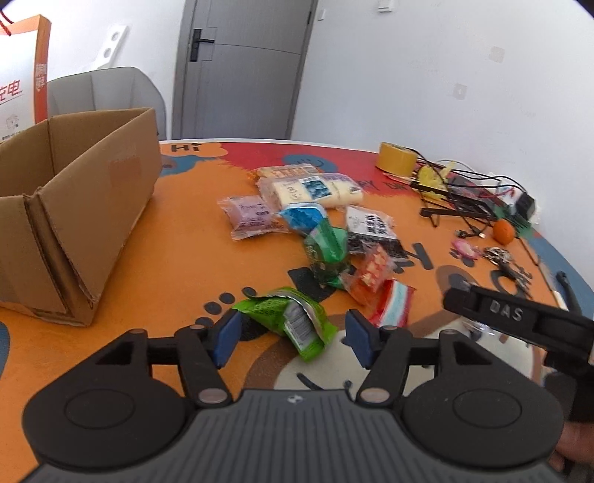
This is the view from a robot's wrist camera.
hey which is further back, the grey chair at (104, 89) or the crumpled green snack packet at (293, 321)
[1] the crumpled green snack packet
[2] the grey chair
2
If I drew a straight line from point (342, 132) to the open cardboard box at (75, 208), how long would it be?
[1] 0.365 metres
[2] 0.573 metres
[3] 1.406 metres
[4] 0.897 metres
3
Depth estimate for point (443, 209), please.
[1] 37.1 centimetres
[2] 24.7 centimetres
1
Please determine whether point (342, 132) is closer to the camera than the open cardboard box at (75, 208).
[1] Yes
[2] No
2
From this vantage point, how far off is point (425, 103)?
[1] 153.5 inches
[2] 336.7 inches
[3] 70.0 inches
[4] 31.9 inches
4
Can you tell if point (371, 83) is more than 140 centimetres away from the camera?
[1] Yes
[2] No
2
